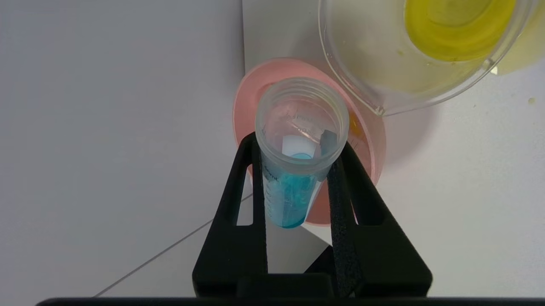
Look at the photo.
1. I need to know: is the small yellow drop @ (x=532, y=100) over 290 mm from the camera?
Nope.
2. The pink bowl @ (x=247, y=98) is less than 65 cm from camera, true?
Yep.
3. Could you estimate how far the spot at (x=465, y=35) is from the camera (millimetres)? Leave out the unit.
180
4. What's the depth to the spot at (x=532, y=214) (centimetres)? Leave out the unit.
19.6
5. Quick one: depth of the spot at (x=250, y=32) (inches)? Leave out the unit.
12.5
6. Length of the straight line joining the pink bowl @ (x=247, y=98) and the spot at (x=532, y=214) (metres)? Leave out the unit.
0.241
